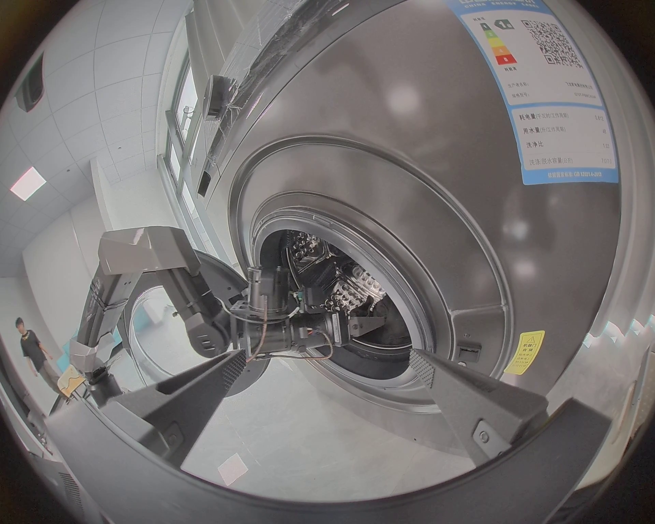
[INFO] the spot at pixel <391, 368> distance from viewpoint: 25.6 cm
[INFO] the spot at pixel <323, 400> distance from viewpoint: 54.6 cm
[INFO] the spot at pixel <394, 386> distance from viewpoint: 22.8 cm
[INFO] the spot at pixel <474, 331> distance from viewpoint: 10.9 cm
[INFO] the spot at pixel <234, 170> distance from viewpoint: 20.3 cm
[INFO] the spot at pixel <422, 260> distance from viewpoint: 11.7 cm
